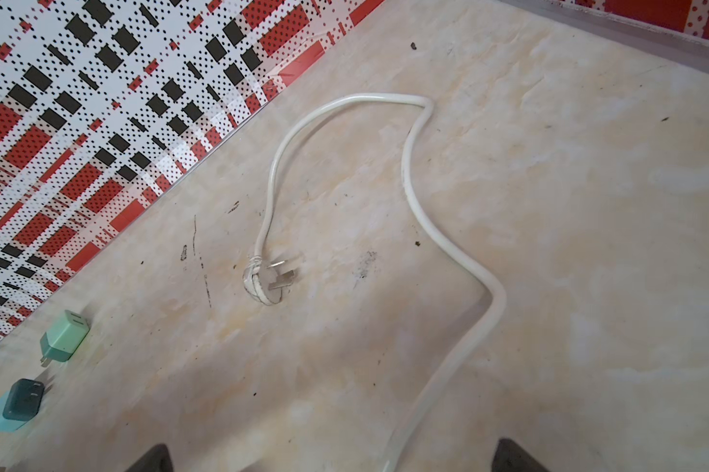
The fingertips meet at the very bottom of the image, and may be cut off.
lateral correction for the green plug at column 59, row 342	left
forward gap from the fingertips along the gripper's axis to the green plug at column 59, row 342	9.7 inches
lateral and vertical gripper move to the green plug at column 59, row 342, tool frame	12.2 inches to the left / 5.7 inches down
